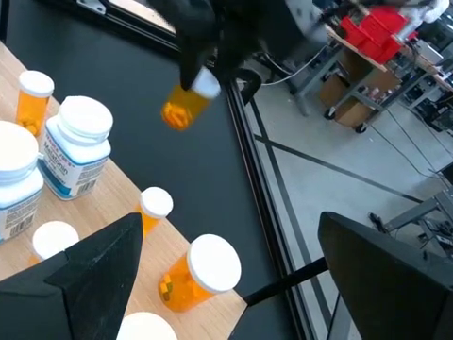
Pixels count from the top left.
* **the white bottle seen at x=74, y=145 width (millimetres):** 54
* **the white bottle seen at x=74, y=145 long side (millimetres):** 91
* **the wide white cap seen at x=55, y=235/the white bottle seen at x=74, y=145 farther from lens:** white bottle
